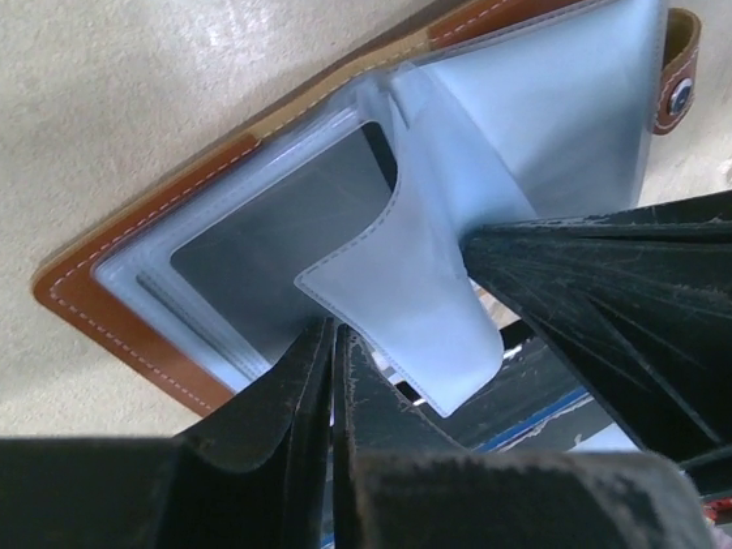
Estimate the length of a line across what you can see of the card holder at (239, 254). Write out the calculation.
Physical size ≈ 17.0 cm
Edges: (169, 392), (699, 27)
Size in pixels = √((699 - 169)² + (392 - 27)²) = 644 px
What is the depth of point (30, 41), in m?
0.096
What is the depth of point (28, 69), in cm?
9.8
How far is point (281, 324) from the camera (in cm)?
14.9
